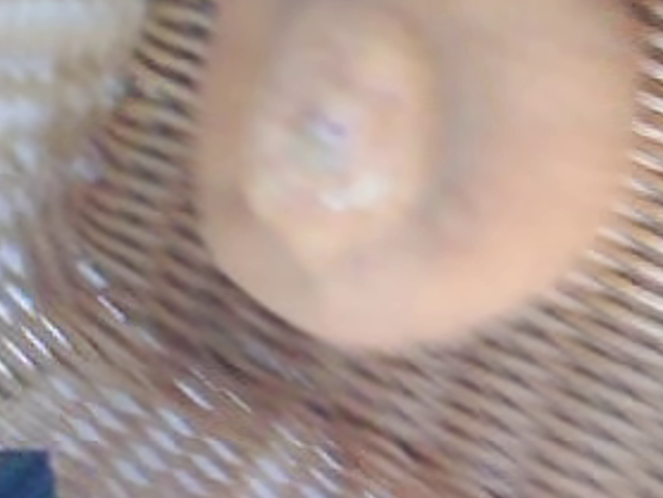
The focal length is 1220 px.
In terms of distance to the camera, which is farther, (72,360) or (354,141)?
(72,360)

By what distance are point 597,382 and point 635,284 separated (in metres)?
0.022

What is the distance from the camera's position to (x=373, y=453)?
253 millimetres

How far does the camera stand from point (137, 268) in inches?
10.39

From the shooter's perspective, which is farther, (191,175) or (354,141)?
(191,175)

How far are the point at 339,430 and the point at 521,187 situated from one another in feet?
0.276

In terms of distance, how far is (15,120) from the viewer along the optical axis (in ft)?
0.805

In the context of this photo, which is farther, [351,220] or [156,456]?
[156,456]

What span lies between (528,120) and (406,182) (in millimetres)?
23

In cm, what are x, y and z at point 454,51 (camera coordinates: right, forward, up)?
(1.9, 18.2, 3.0)

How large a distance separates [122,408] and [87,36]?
2.93 inches

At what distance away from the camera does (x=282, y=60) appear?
18.7 centimetres

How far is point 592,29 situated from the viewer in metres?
0.200

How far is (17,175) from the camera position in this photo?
253mm

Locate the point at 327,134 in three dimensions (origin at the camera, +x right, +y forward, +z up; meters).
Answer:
(0.000, 0.182, 0.017)

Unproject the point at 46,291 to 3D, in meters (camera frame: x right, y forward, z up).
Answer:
(-0.059, 0.264, -0.009)

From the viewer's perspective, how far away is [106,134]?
0.259m

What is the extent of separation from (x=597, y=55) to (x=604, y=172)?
0.021 m

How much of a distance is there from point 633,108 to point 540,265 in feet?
0.124

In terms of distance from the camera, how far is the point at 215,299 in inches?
10.23

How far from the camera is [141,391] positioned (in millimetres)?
257
